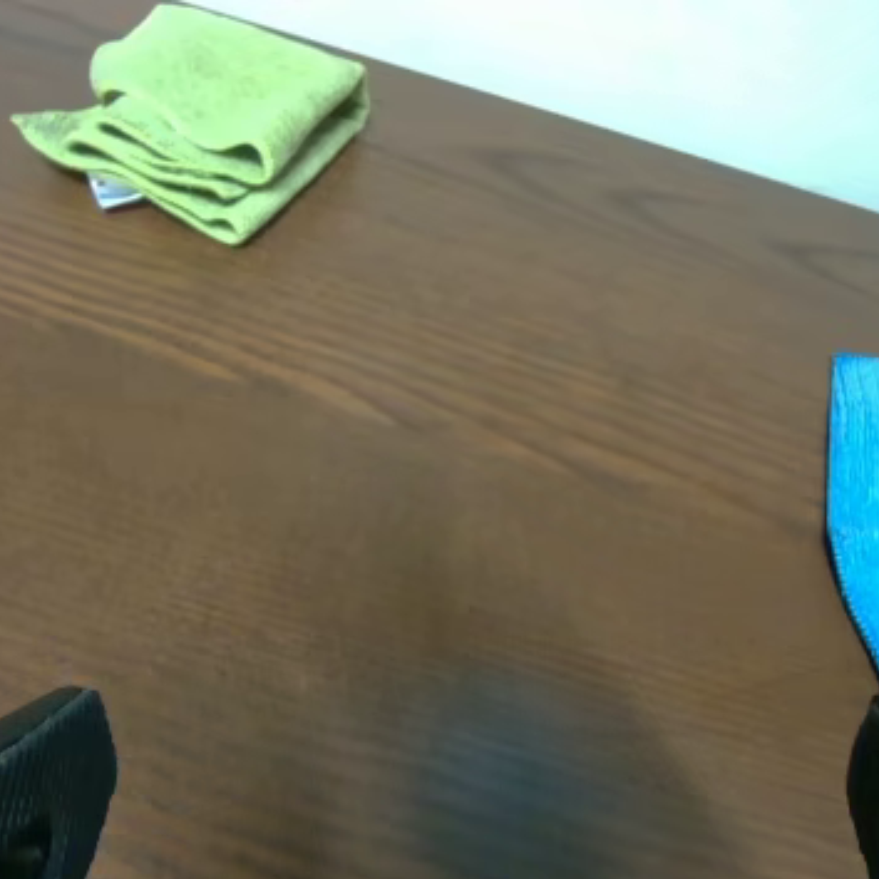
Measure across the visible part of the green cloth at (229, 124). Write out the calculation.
Physical size ≈ 12.5 cm
Endpoints: (92, 60), (324, 168)
Size in the image = √((324 - 92)² + (168 - 60)²) = 256 px
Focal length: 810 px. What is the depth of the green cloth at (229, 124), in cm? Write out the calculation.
Distance = focal length · physical size / size in the image = 810 · 12.5 / 256 = 39.6 cm
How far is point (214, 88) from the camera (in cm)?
40.1
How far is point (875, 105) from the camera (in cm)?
55.3
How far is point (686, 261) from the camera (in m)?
0.465
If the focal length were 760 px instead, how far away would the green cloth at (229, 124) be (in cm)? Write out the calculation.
Distance = focal length · physical size / size in the image = 760 · 12.5 / 256 = 37.1 cm
